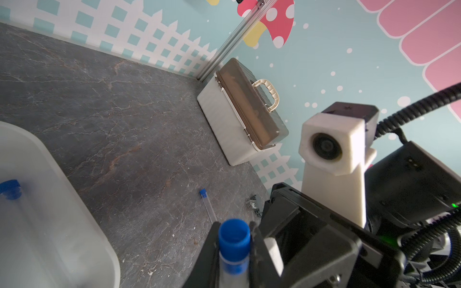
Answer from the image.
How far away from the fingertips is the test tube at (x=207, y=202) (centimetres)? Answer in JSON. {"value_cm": 33.6}
